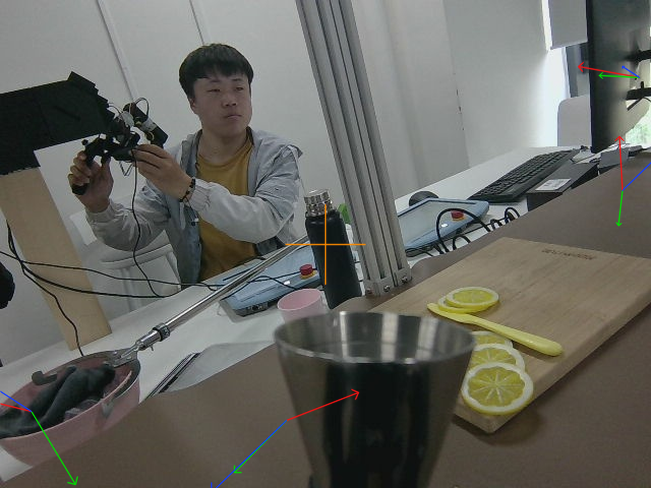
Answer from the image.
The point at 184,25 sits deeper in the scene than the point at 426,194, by 3.1 feet.
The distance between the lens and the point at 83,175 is 3.6 feet.
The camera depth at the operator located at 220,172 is 4.6 feet.
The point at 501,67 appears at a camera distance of 8.3 feet.
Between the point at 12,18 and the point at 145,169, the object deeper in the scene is the point at 12,18.
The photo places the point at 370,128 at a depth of 2.0 feet.
